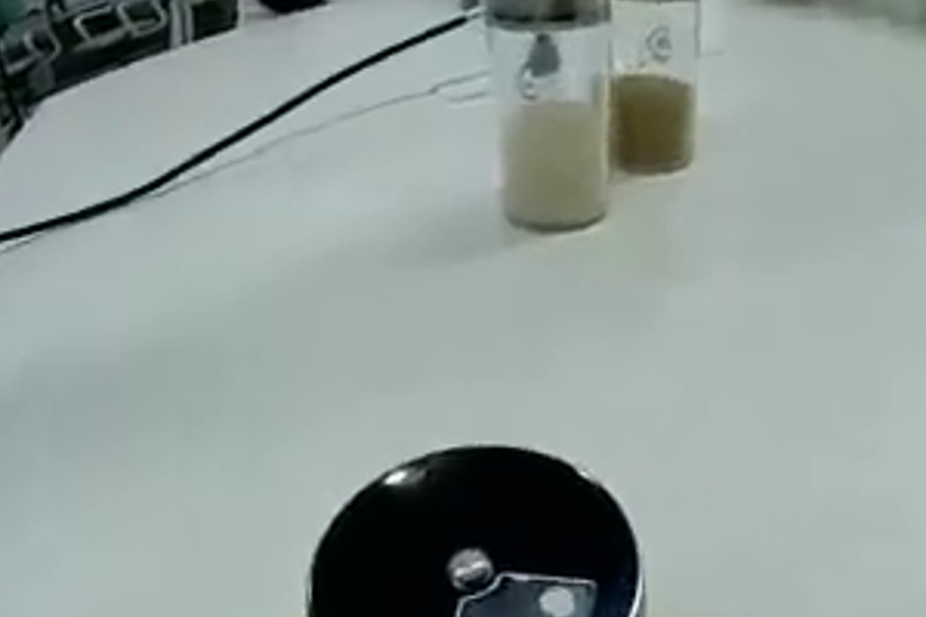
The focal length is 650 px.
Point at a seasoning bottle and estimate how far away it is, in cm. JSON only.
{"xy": [541, 7], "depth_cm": 23.3}
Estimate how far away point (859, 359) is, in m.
0.218
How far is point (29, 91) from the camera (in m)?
3.255
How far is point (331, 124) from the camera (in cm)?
44.7
